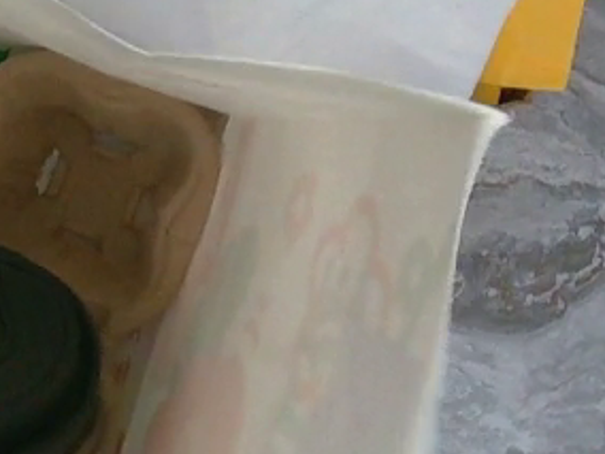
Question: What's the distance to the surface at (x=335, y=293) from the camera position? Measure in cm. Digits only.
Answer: 17.6

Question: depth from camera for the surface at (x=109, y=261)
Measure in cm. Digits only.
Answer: 32.7

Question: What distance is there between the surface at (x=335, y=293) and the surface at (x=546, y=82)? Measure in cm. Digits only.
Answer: 21.1

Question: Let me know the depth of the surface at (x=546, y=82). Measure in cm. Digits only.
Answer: 35.2

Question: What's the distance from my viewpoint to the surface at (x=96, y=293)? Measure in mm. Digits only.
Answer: 320

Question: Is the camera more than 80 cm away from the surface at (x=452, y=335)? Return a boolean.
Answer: false

